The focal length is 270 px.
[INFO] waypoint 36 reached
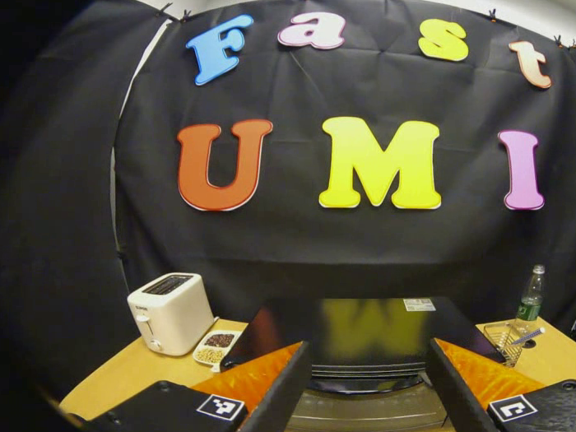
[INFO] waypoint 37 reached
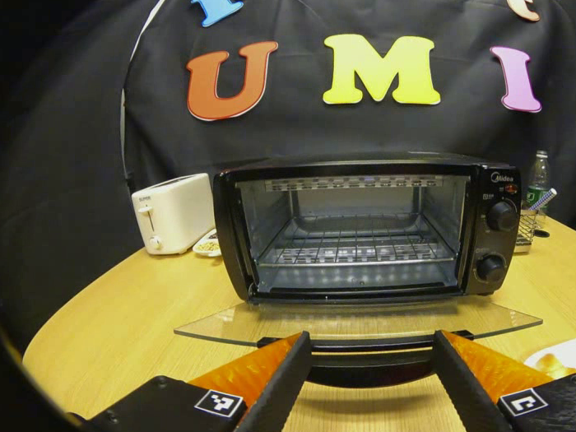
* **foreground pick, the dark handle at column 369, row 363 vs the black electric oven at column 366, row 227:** the dark handle
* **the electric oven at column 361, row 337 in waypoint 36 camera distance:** 0.26 metres
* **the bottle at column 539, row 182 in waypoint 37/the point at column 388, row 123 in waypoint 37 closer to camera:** the bottle at column 539, row 182 in waypoint 37
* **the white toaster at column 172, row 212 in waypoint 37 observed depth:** 0.50 metres
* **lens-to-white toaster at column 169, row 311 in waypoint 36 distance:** 0.46 metres
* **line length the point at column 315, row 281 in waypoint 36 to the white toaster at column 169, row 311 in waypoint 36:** 0.38 metres
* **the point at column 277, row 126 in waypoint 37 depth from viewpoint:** 0.70 metres
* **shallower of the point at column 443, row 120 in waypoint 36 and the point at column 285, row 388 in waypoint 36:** the point at column 285, row 388 in waypoint 36
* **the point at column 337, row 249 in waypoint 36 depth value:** 0.66 metres
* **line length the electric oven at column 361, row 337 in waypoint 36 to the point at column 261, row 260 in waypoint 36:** 0.47 metres
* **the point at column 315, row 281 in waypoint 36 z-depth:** 0.67 metres
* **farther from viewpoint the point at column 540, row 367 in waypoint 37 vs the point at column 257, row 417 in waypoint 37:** the point at column 540, row 367 in waypoint 37
